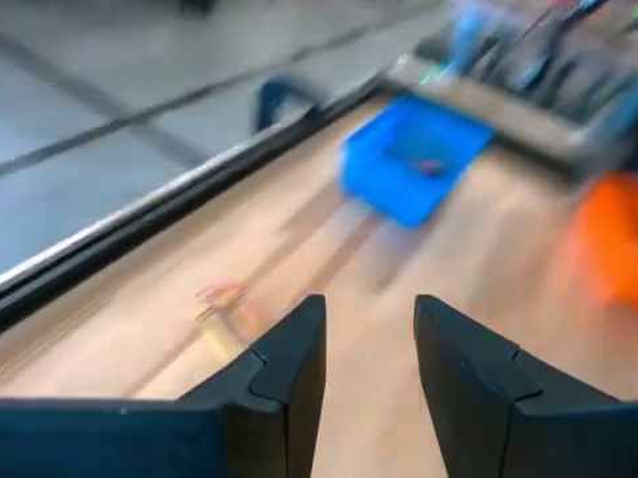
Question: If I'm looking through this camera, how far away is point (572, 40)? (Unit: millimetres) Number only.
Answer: 1357

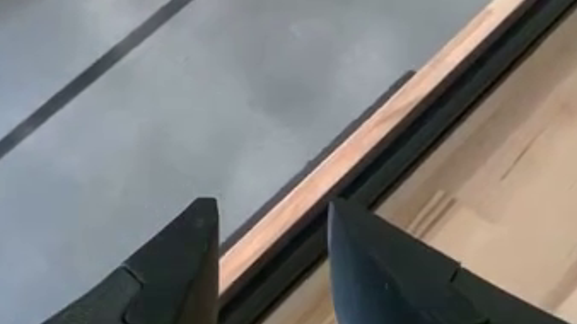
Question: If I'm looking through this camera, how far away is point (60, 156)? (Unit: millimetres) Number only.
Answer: 1576

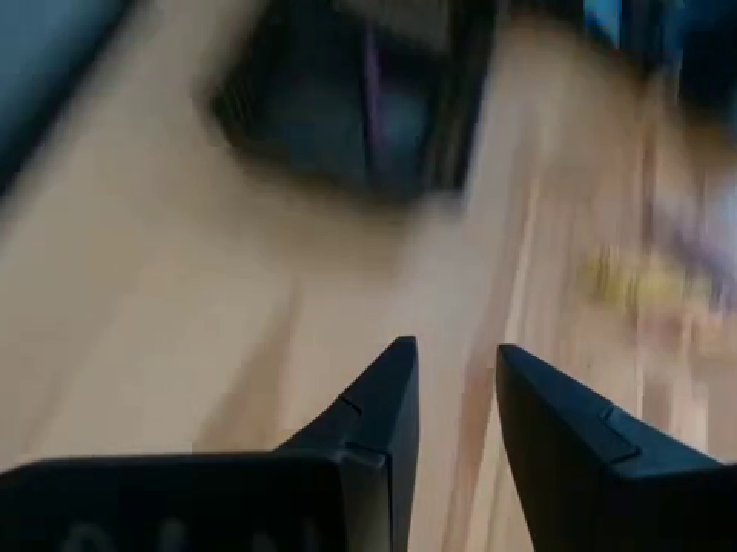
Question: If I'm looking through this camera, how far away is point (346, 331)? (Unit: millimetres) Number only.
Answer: 237

